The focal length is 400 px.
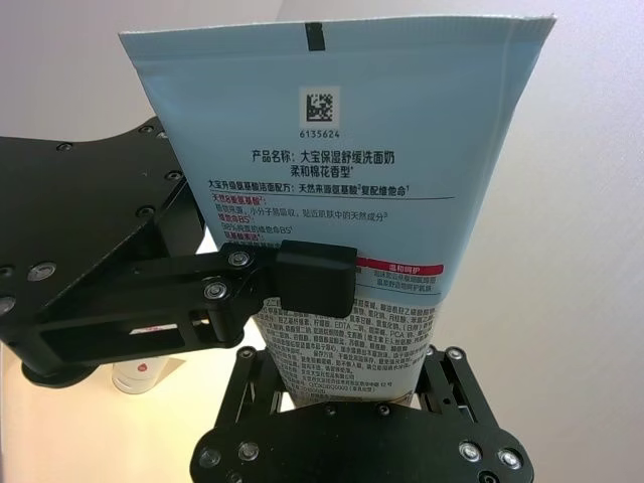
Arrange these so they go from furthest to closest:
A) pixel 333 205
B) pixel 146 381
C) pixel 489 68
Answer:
pixel 146 381 → pixel 333 205 → pixel 489 68

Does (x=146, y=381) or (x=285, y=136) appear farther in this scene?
(x=146, y=381)

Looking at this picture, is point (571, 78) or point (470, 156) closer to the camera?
point (470, 156)

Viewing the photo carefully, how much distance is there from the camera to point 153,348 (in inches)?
2.99

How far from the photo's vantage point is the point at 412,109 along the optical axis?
0.224 ft

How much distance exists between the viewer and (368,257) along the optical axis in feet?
0.295

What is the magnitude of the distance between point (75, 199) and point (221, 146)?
1.46 inches

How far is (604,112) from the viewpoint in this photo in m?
0.312

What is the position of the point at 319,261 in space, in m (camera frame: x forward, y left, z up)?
(0.086, 0.001, -0.004)

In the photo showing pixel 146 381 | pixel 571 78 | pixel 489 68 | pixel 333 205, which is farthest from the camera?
pixel 146 381

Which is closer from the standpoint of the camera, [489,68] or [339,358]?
[489,68]

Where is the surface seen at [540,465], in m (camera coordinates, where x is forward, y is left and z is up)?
(0.335, -0.186, -0.192)

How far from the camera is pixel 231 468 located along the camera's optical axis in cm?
10.6

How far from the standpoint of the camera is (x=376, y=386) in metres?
0.118

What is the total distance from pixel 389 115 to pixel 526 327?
342 millimetres

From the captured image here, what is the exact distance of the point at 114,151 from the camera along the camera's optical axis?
0.102m

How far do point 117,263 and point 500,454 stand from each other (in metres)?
0.109

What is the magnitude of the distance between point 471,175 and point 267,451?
91mm

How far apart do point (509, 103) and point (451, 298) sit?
364 mm

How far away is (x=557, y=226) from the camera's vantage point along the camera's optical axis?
0.334 metres

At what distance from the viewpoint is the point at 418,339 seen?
0.347 feet

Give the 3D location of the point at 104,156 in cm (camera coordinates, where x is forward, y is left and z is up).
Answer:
(10.0, 5.6, 2.2)

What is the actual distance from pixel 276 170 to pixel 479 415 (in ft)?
0.346
